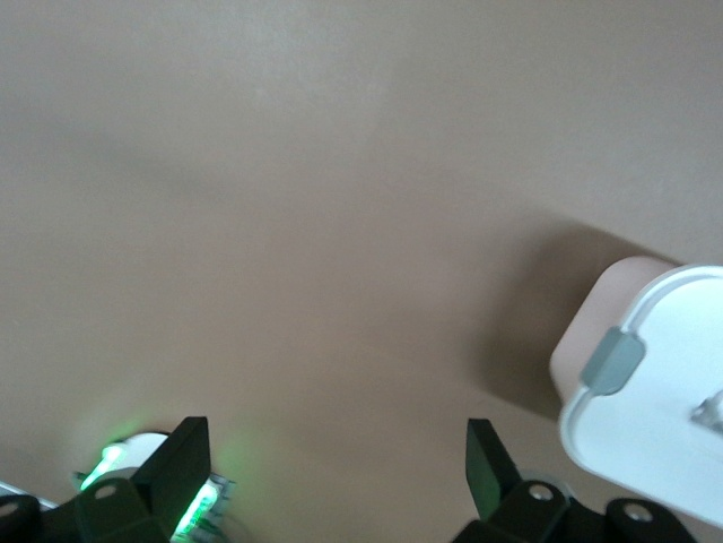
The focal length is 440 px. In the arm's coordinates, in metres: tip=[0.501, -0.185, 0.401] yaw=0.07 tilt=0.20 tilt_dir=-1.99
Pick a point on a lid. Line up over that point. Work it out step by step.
Lid: at (641, 424)
Going straight down, the gripper lands at: (387, 240)
Offset right in the image: about 0.256 m
Offset up in the image: about -0.156 m
Image right, in the arm's axes = (cos(yaw), sin(yaw)) = (cos(0.07), sin(0.07)) = (0.998, 0.070)
Image up, in the arm's axes = (-sin(yaw), cos(yaw)) = (-0.070, 0.998)
Move = offset right * image right + offset up * image up = 0.256 * (0.998, 0.070) + (-0.156) * (-0.070, 0.998) = (0.266, -0.138) m
New position = tip + move = (0.501, -0.185) + (0.266, -0.138) = (0.767, -0.323) m
Distance to move = sqrt(0.266^2 + (-0.138)^2) = 0.300 m
Lined up already (within 0.02 m)? 0.300 >= 0.02, so no
